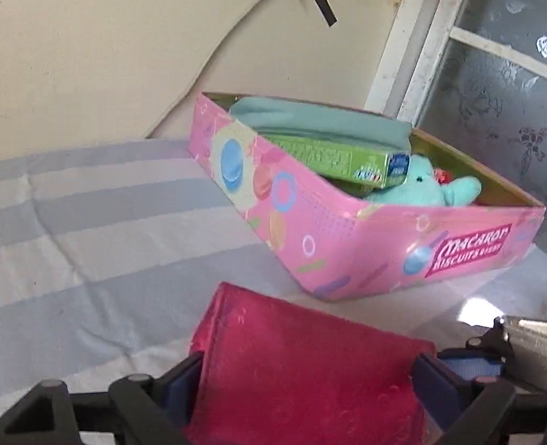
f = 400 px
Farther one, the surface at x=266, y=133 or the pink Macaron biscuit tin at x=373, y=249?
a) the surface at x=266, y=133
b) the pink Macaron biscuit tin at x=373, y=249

a

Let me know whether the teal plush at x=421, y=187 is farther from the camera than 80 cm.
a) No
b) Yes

a

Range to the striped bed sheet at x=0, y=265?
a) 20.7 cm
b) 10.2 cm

a

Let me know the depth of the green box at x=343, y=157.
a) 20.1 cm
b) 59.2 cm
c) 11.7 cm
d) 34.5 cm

d

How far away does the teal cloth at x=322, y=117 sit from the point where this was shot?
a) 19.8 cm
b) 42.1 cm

b

